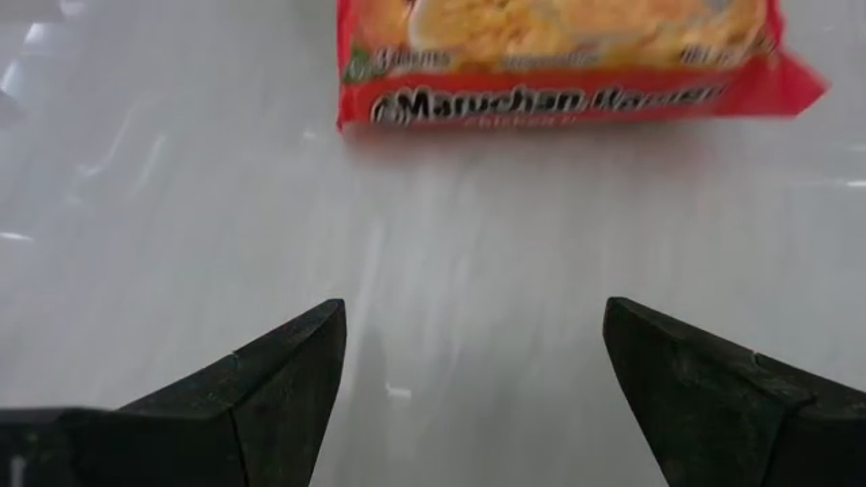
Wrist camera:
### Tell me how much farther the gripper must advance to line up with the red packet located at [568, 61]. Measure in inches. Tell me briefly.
1.2 inches.

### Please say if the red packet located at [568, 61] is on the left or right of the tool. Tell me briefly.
Right, that's it.

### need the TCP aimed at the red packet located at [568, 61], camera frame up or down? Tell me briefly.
Camera frame says up.

